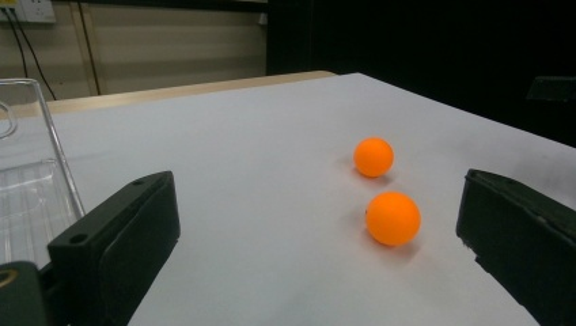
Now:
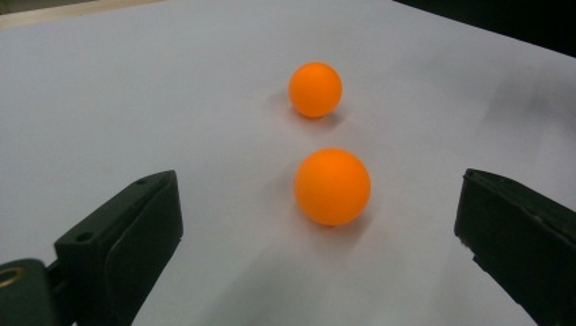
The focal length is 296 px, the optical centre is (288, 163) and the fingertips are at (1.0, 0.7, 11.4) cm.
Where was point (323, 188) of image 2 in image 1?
[388, 215]
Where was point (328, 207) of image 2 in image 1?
[391, 229]
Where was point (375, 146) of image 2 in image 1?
[419, 200]
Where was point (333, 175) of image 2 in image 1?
[396, 207]
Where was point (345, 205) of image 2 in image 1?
[403, 230]
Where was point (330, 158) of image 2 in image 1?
[393, 196]
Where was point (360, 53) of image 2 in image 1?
[403, 135]
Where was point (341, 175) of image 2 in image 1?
[401, 208]
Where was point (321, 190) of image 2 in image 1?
[387, 217]
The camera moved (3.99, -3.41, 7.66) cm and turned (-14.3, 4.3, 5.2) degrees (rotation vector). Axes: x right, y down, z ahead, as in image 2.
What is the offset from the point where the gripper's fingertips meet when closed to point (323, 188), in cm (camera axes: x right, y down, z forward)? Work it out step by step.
Same point in image 1: (388, 215)
Lens distortion: small
Corrected for the turn = (388, 215) rotated by (14.3, -4.3, -5.2) degrees = (364, 132)
Shift in y = 132 − 188 = -56 px
Pixels from centre = 132 − 163 = -31 px
Depth = (focal length × move down − pixels from centre × move ahead) ÷ shift = (296 × (-3.41) − (-31) × 7.66) ÷ (-56) = (-1009.36 − (-237.46)) ÷ (-56) = -771.9 ÷ (-56) = 13.8 cm
Right of the camera = (x − centre x) × depth ÷ focal length = (323 − 288) × 13.8 ÷ 296 = 1.6 cm
Down from the camera = (y − centre y) × depth ÷ focal length = (188 − 163) × 13.8 ÷ 296 = 1.2 cm
Offset = (right, down, depth) − fingertips = (1.6, 1.2, 13.8) − (1.0, 0.7, 11.4) = (0.6, 0.5, 2.4) cm
Between the fingers? no
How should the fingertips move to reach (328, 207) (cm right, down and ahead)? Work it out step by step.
Same point in image 1: (391, 229)
Lens distortion: small
Corrected for the turn = (391, 229) rotated by (14.3, -4.3, -5.2) degrees = (367, 145)
Shift in y = 145 − 207 = -62 px
Pixels from centre = 145 − 163 = -18 px
Depth = (focal length × move down − pixels from centre × move ahead) ÷ shift = (296 × (-3.41) − (-18) × 7.66) ÷ (-62) = (-1009.36 − (-137.88)) ÷ (-62) = -871.48 ÷ (-62) = 14.1 cm
Right of the camera = (x − centre x) × depth ÷ focal length = (328 − 288) × 14.1 ÷ 296 = 1.9 cm
Down from the camera = (y − centre y) × depth ÷ focal length = (207 − 163) × 14.1 ÷ 296 = 2.1 cm
Offset = (right, down, depth) − fingertips = (1.9, 2.1, 14.1) − (1.0, 0.7, 11.4) = (0.9, 1.4, 2.7) cm
Between the fingers? no
